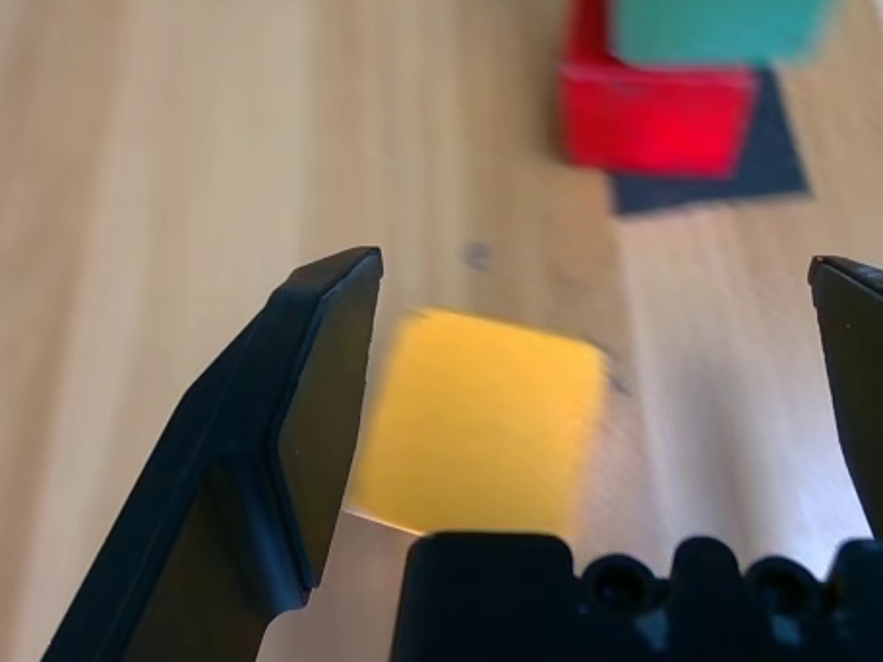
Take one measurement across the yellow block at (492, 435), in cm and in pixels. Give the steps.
Actual size: about 3.9 cm
Edges: (375, 406), (586, 459)
Size in the image = sqrt((586 - 375)^2 + (459 - 406)^2) = 218 px
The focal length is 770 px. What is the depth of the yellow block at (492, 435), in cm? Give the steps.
Depth = focal length * actual size / size in the image = 770 * 3.9 / 218 = 13.8 cm
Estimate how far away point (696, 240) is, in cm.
19.3
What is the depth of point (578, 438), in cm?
13.4
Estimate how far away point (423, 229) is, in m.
0.201
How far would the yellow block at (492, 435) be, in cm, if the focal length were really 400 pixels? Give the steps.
Depth = focal length * actual size / size in the image = 400 * 3.9 / 218 = 7.2 cm
